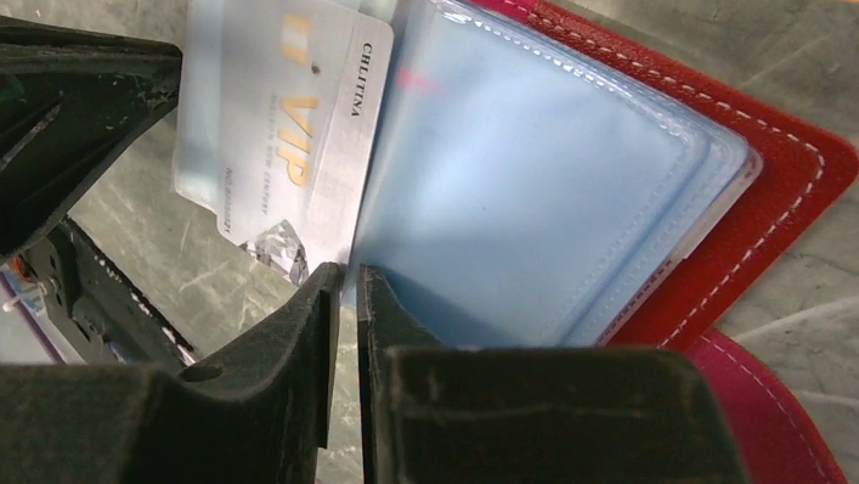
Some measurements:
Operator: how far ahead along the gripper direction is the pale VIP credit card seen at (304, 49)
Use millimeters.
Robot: The pale VIP credit card seen at (304, 49): 32 mm.
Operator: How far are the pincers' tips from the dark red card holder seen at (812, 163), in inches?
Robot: 4.1 in from the fingertips.
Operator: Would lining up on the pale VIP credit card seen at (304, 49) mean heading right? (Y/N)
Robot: N
